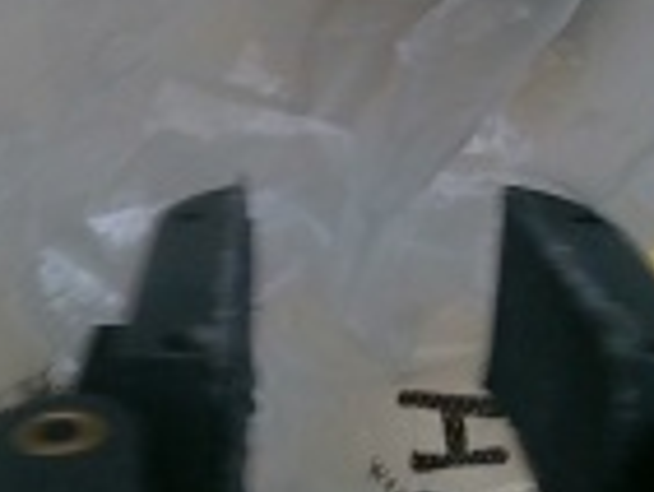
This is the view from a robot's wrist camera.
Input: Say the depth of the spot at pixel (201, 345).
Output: approx. 0.079 metres
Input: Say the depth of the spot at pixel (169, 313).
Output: approx. 0.083 metres
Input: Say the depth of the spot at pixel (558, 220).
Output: approx. 0.097 metres
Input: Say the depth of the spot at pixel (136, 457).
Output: approx. 0.069 metres
